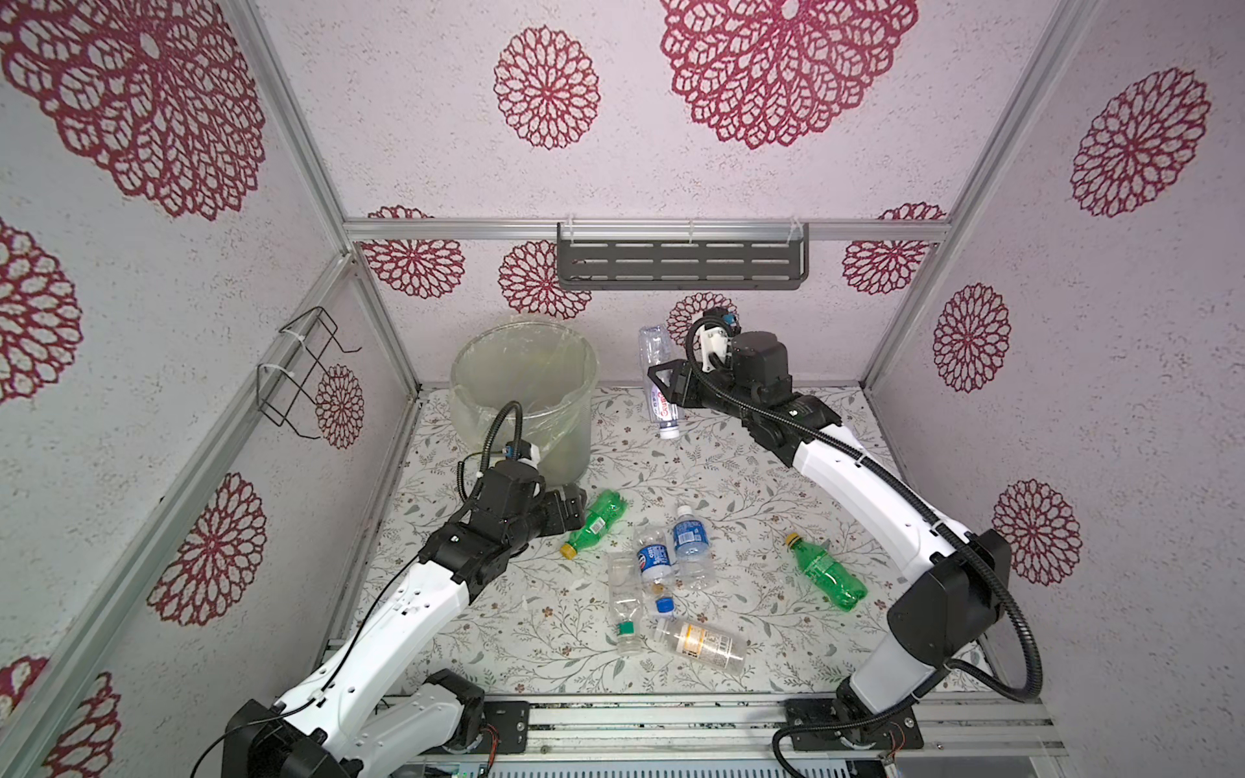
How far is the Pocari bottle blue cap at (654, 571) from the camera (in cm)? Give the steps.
Edges: (650, 526), (659, 616)
True size ~ 17.2 cm
Apparent size = sqrt((659 - 650)**2 + (616 - 526)**2) = 90 px
Focal length ~ 480 px
Distance = focal length * true size / apparent size = 480 * 17.2 / 90 = 91.7 cm
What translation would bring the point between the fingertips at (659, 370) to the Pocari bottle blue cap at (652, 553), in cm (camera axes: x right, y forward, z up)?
-0.4, 10.1, -32.1
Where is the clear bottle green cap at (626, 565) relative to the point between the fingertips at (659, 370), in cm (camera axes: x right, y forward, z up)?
-5.2, 10.3, -34.3
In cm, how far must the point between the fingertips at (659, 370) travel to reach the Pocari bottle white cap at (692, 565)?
39.7
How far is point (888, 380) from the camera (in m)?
1.225
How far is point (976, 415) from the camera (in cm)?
91.9
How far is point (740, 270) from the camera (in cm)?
95.2
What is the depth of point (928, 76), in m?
0.773
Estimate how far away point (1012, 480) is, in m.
0.839
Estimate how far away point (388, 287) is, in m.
1.055
